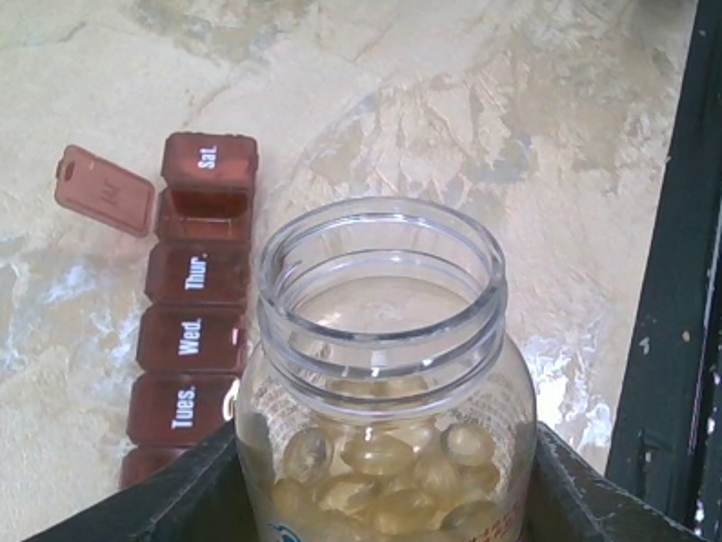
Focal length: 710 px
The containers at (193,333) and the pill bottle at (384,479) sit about 19.0 centimetres from each other.
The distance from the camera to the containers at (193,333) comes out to 27.9 centimetres.
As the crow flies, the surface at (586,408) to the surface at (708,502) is 6.4 centimetres.
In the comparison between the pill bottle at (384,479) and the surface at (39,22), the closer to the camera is the pill bottle at (384,479).
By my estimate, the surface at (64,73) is 36.7 centimetres from the camera.
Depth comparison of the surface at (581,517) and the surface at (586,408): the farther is the surface at (586,408).
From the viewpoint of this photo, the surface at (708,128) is 39.3 centimetres away.
